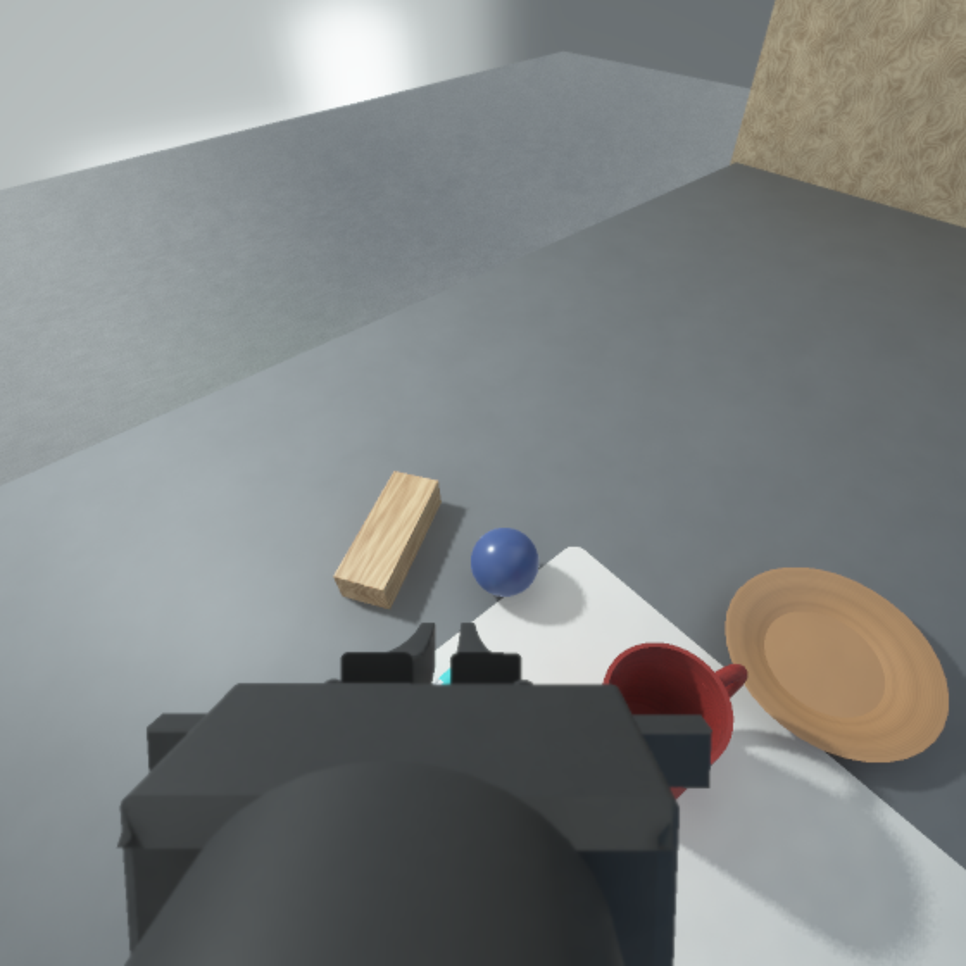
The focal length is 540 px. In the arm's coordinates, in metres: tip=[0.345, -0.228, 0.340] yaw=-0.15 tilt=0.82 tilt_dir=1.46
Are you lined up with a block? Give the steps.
Block: pixel (388, 540)
Spot straight below the gripper: (481, 822)
Gap right in the image ≈ -0.081 m
Gap up in the image ≈ 0.206 m
Image right, in the arm's axes = (cos(yaw), sin(yaw)) = (cos(-0.15), sin(-0.15)) = (0.989, -0.149)
Image up, in the arm's axes = (-sin(yaw), cos(yaw)) = (0.149, 0.989)
Move = gap right × image right + gap up × image up = -0.081 × (0.989, -0.149) + 0.206 × (0.149, 0.989) = (-0.049, 0.216) m
Goal = tip + move = (0.345, -0.228) + (-0.049, 0.216) = (0.296, -0.012) m
Length of the move = √((-0.049)² + 0.216²) = 0.221 m
Lined up (within 0.02 m)? 0.221 ≥ 0.02, so no
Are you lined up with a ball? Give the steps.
Ball: pixel (504, 561)
Spot straight below the gripper: (481, 822)
Gap right in the image ≈ 0.018 m
Gap up in the image ≈ 0.169 m
Image right, in the arm's axes = (cos(yaw), sin(yaw)) = (cos(-0.15), sin(-0.15)) = (0.989, -0.149)
Image up, in the arm's axes = (-sin(yaw), cos(yaw)) = (0.149, 0.989)
Move = gap right × image right + gap up × image up = 0.018 × (0.989, -0.149) + 0.169 × (0.149, 0.989) = (0.043, 0.164) m
Goal = tip + move = (0.345, -0.228) + (0.043, 0.164) = (0.388, -0.064) m
Length of the move = √(0.043² + 0.164²) = 0.170 m
Lined up (within 0.02 m)? 0.170 ≥ 0.02, so no
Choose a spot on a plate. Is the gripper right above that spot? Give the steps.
Plate: pixel (837, 664)
Spot straight below the gripper: (481, 822)
Gap right in the image ≈ 0.266 m
Gap up in the image ≈ 0.105 m
Image right, in the arm's axes = (cos(yaw), sin(yaw)) = (cos(-0.15), sin(-0.15)) = (0.989, -0.149)
Image up, in the arm's axes = (-sin(yaw), cos(yaw)) = (0.149, 0.989)
Move = gap right × image right + gap up × image up = 0.266 × (0.989, -0.149) + 0.105 × (0.149, 0.989) = (0.279, 0.064) m
Goal = tip + move = (0.345, -0.228) + (0.279, 0.064) = (0.624, -0.164) m
Length of the move = √(0.279² + 0.064²) = 0.286 m
Lined up (within 0.02 m)? 0.286 ≥ 0.02, so no
